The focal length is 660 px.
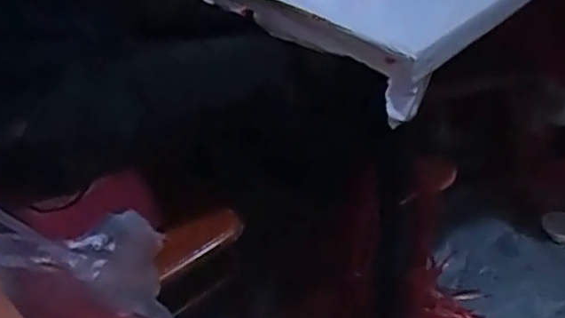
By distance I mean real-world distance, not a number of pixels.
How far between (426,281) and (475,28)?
0.73 m

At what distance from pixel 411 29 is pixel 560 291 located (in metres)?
0.85

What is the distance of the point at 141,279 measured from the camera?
1.04m

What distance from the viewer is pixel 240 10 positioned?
1.21 meters

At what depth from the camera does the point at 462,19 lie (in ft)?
3.48

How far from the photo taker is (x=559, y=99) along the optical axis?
4.998 ft

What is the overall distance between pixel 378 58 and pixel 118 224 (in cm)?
48.0

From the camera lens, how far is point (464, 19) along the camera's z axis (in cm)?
106.6

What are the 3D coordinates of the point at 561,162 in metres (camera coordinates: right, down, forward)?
(0.731, 0.008, 1.671)

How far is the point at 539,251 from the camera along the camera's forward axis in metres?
1.70

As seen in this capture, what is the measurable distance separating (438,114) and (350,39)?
932mm

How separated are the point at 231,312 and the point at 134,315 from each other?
0.61 m

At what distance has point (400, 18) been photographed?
1.16m

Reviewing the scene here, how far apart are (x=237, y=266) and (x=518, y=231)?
30.02 inches

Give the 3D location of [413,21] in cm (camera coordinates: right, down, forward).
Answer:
(23.3, -24.3, 114.7)

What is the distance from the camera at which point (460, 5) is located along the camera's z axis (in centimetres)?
109.7

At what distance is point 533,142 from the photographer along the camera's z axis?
1.72 metres

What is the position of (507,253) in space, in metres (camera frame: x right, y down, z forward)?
(0.583, 0.245, 1.666)
